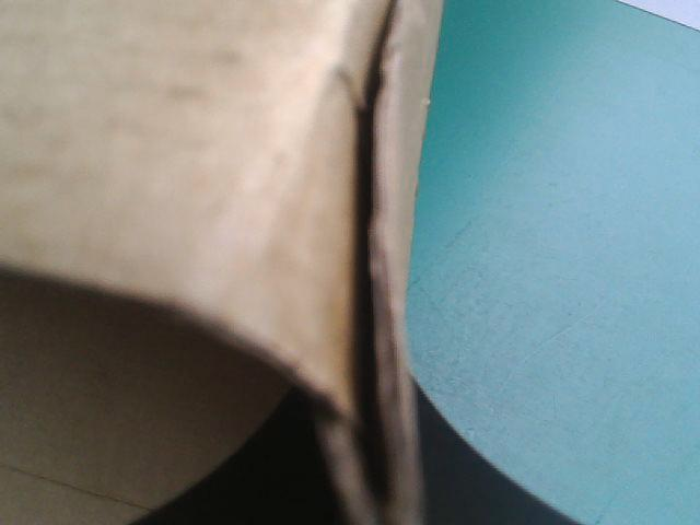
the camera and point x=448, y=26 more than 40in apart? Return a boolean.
false
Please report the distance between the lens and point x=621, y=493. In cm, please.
approx. 26.6cm
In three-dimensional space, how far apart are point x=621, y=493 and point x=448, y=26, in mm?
approx. 352mm
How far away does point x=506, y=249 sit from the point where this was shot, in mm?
approx. 337mm
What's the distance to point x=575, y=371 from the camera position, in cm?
approx. 29.7cm
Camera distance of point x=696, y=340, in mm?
approx. 308mm
